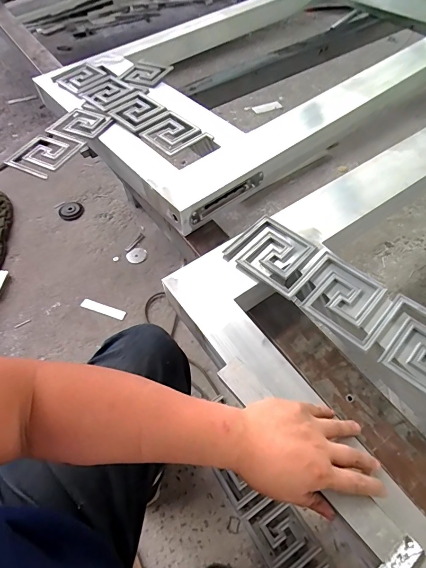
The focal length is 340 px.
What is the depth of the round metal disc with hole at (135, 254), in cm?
123.9
